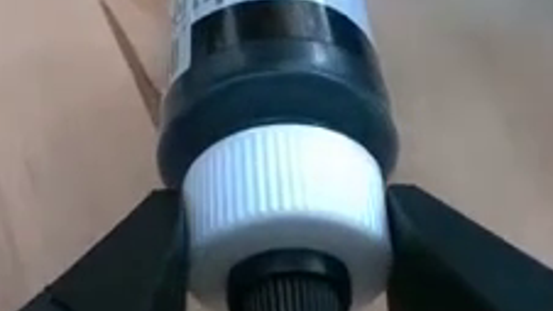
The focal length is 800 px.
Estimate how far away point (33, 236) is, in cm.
14.7
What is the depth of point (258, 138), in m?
0.10
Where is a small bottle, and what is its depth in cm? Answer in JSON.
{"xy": [275, 123], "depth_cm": 10.1}
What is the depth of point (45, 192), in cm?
15.5
